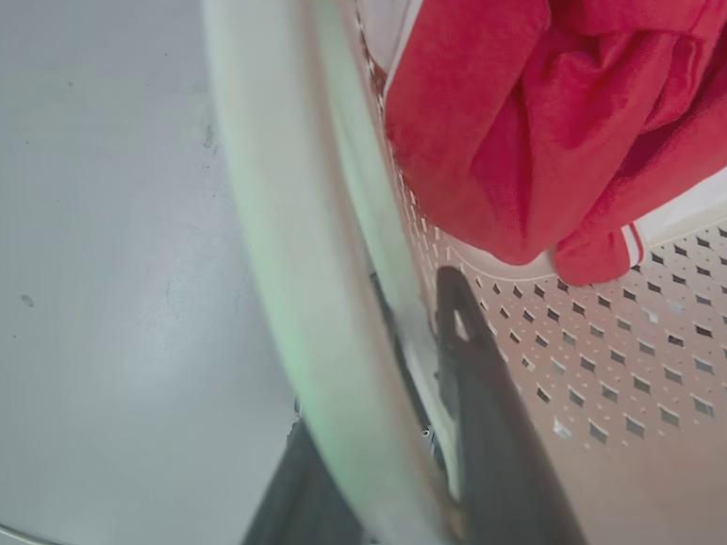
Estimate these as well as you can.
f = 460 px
Input: Answer this for the image: pixel <76, 7> closer to the camera than pixel <536, 131>? Write 1 for yes and 0 for no.
Output: 0
Input: Work out how far pixel <77, 158> is from pixel <180, 218>. In cm, please. Just the number.
Output: 8
Input: Camera-to-pixel <123, 123> range (cm)? Just the number.
Output: 35
Input: Would you say pixel <180, 218> lies more than 24 cm from where the camera is? Write 1 for yes and 0 for no.
Output: 1
Input: Can you tell how far pixel <77, 158> is from the camera (cm)? Just the number.
Output: 35
